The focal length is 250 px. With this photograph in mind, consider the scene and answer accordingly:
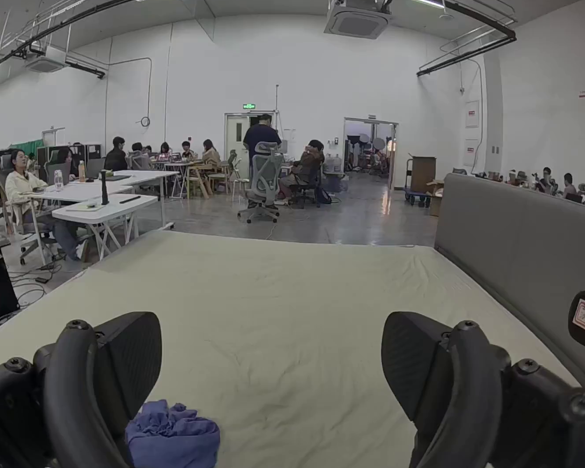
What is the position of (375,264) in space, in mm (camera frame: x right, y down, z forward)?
(456, 174, 1349)

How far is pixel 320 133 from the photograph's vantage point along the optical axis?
685.5cm

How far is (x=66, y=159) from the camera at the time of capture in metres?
2.029

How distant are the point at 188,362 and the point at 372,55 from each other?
8326mm

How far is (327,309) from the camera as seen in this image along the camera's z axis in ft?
3.118

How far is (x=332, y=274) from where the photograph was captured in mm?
1219

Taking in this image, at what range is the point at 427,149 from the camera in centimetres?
701.1

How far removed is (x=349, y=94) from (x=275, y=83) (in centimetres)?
220.2

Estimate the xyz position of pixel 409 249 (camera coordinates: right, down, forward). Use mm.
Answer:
(764, 116, 1551)

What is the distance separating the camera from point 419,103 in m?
6.534

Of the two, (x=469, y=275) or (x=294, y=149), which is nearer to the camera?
(x=469, y=275)

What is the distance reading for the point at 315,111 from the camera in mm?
6643

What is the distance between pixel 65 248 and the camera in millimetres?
1813

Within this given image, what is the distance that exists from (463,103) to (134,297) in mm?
9458

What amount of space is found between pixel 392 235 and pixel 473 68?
689.3 centimetres

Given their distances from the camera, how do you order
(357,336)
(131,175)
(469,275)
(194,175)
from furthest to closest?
(194,175)
(131,175)
(469,275)
(357,336)

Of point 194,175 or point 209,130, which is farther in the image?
point 209,130

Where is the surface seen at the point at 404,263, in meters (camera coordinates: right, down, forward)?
(0.640, 0.180, 1.355)

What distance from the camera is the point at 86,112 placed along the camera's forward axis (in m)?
6.179

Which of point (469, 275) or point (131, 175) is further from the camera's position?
point (131, 175)

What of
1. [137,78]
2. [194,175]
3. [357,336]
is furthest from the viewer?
[137,78]

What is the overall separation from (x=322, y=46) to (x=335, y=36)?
1.822ft

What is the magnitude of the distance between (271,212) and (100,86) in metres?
8.029
